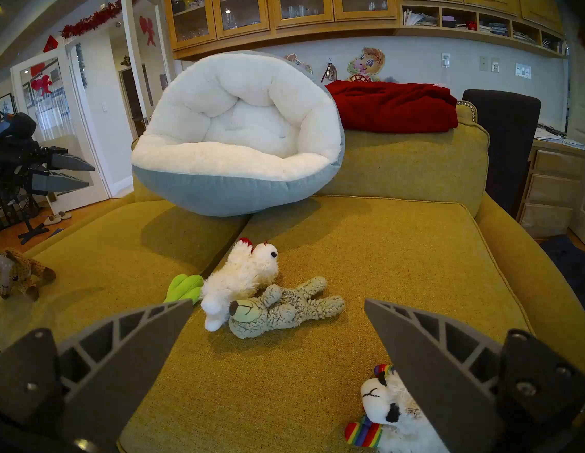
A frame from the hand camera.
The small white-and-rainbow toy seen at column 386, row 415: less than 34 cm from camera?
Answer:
Yes.
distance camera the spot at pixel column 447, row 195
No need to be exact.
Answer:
68 cm.
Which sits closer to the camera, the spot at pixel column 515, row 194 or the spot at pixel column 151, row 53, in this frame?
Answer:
The spot at pixel column 515, row 194.
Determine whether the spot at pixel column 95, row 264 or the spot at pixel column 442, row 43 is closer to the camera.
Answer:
The spot at pixel column 95, row 264.
